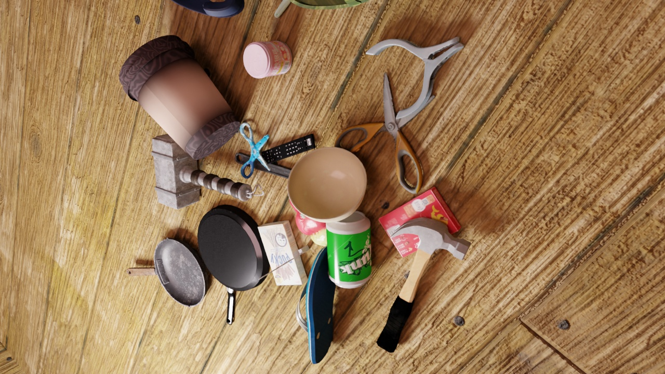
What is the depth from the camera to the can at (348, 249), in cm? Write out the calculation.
Opposite edges: (355, 211), (357, 287)
Physical size parallel to the image plane: about 15.2 cm
Apparent size = sqrt((357 - 355)^2 + (287 - 211)^2) = 76 px
Focal length: about 480 px
Depth = focal length * physical size / apparent size = 480 * 15.2 / 76 = 96.0 cm
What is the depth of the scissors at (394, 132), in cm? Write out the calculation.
Opposite edges: (342, 132), (420, 190)
Physical size parallel to the image plane: about 17.8 cm
Apparent size = sqrt((420 - 342)^2 + (190 - 132)^2) = 97 px
Depth = focal length * physical size / apparent size = 480 * 17.8 / 97 = 88.1 cm
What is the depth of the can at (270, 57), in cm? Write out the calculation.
Opposite edges: (242, 59), (292, 59)
Physical size parallel to the image plane: about 9.8 cm
Apparent size = 292 - 242 = 50 px
Depth = focal length * physical size / apparent size = 480 * 9.8 / 50 = 94.1 cm
